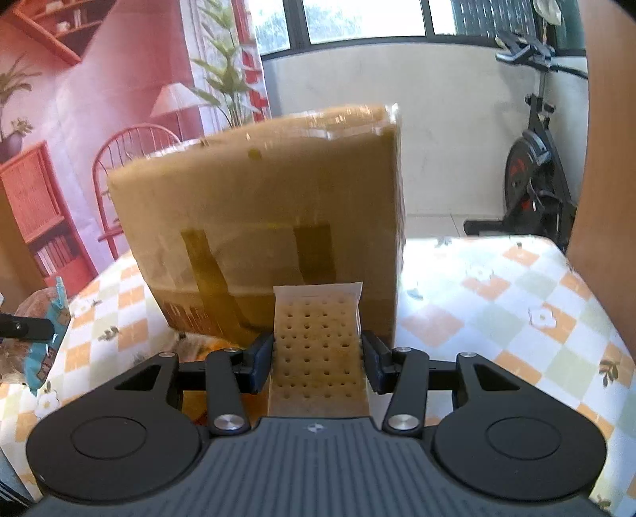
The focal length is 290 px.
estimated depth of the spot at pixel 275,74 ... 1.4 m
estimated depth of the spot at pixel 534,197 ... 0.7 m
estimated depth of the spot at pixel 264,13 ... 1.3 m
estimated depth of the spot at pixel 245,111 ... 1.2 m
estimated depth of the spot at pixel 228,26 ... 1.0 m
